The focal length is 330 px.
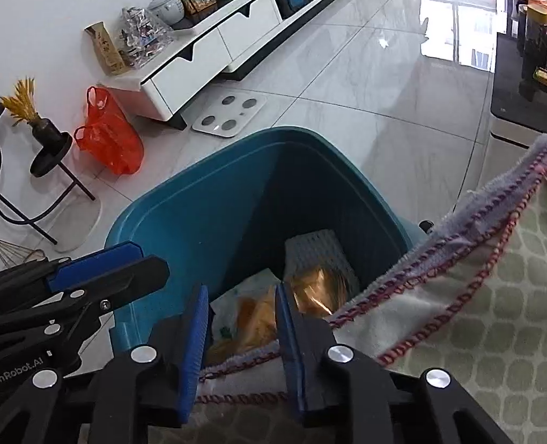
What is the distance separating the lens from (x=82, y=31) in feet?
3.69

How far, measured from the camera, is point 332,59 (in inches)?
58.91

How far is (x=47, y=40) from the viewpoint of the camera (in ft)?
3.33

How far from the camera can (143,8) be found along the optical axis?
131.1 cm

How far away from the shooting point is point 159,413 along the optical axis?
65 mm

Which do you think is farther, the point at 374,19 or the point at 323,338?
the point at 374,19

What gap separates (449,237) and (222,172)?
0.19 meters

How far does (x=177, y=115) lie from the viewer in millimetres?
1457

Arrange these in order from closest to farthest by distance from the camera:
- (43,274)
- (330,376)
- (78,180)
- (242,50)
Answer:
(330,376)
(43,274)
(78,180)
(242,50)

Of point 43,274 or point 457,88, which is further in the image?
point 457,88

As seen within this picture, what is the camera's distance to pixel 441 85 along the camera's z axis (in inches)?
46.70

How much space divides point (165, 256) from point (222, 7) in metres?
1.51

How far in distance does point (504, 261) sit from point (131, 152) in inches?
59.78

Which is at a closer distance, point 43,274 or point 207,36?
point 43,274

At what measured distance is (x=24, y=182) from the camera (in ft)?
3.79

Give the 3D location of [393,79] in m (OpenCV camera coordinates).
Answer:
(0.540, -0.613, 1.284)

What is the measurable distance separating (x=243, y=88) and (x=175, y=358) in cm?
161.8

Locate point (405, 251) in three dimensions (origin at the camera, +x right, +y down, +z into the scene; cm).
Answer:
(7.3, 1.7, 17.2)

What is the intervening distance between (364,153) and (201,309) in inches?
42.32

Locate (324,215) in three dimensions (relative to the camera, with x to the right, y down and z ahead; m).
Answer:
(0.042, -0.006, 0.272)

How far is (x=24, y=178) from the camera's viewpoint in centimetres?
115.1

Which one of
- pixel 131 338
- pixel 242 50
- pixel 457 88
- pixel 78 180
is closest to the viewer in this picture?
pixel 131 338

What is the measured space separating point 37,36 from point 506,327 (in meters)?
1.61
